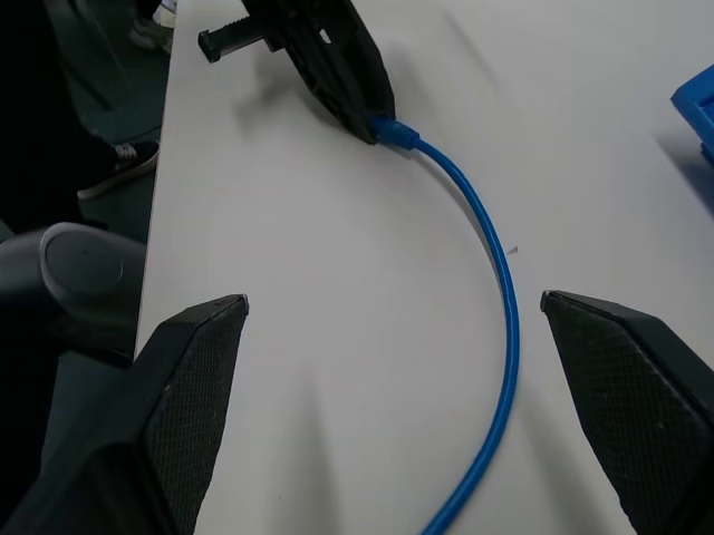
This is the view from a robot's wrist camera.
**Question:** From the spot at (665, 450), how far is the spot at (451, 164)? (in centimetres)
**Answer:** Approx. 18.1 cm.

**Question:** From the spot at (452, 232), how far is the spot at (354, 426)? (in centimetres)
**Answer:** Approx. 10.1 cm.

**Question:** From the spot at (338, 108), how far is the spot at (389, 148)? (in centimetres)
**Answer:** Approx. 3.6 cm.

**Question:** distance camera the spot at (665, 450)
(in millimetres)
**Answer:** Approx. 63 mm.

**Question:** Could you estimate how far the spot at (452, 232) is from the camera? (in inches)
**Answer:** Approx. 8.3 in.

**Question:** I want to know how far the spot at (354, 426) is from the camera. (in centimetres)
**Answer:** Approx. 16.3 cm.

